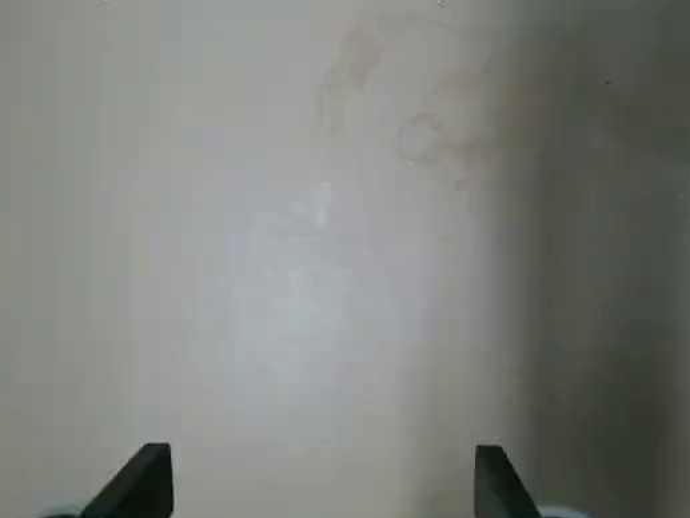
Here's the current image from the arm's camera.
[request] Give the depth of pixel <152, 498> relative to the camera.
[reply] ~13 centimeters.
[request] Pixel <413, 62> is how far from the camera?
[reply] ~55 centimeters.
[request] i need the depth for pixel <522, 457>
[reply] ~62 centimeters.
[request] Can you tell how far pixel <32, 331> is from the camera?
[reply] ~67 centimeters.
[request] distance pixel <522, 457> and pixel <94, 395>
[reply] ~56 centimeters.
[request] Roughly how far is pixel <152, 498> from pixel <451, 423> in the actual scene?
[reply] ~55 centimeters.
